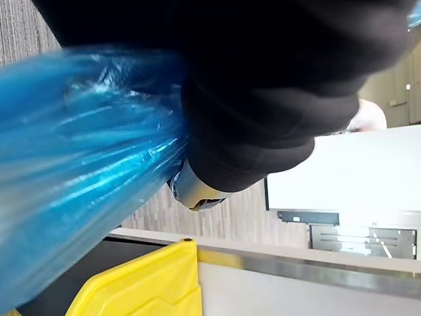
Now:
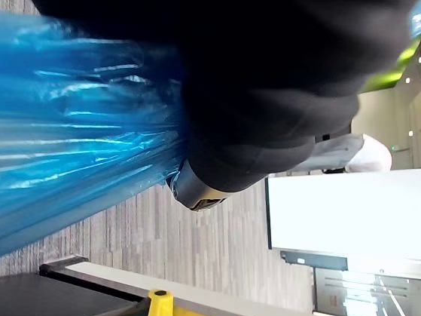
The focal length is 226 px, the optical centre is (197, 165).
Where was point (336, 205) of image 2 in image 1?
[329, 168]
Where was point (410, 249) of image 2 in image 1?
[396, 203]
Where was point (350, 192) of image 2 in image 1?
[343, 155]
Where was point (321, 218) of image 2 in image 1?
[316, 180]
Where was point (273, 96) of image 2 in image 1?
on the gripper
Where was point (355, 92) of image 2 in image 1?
on the gripper
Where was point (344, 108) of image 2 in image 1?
on the gripper
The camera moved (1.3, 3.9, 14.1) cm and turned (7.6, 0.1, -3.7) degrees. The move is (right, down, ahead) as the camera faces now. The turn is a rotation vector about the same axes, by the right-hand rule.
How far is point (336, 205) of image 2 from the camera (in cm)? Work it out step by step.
Same point in image 1: (329, 168)
Lens distortion: small
Without the rotation = (329, 168) rotated by (-7.6, -0.1, 3.7) degrees = (329, 207)
Shift in x = 329 - 336 = -7 px, too small to triangulate
Depth ~ 231.8 cm
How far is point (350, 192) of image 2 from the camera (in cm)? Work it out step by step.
Same point in image 1: (343, 155)
Lens distortion: small
Without the rotation = (343, 155) rotated by (-7.6, -0.1, 3.7) degrees = (343, 195)
Shift in x = 343 - 350 = -7 px, too small to triangulate
Depth ~ 228.2 cm
